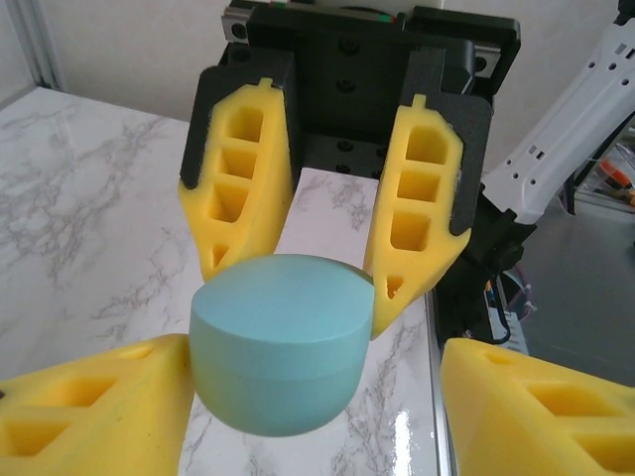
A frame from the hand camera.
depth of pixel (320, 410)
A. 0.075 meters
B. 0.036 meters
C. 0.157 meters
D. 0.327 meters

A

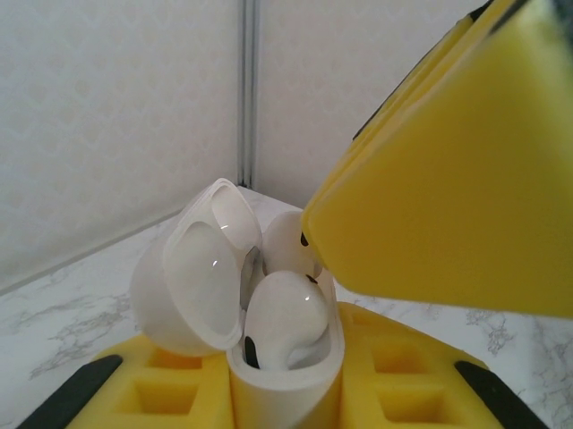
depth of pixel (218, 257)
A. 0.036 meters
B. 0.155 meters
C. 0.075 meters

C

